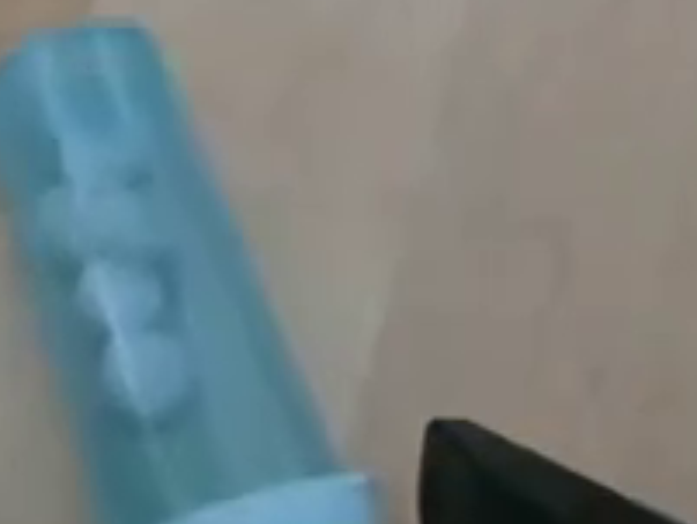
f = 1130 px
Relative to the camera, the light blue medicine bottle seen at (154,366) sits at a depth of 11 centimetres.
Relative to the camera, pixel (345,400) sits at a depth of 13 centimetres.
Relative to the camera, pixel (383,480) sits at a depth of 13 centimetres.
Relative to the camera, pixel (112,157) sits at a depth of 12 centimetres.
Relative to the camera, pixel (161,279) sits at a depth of 11 centimetres.
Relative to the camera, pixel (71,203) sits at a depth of 11 centimetres.
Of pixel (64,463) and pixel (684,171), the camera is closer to pixel (64,463).
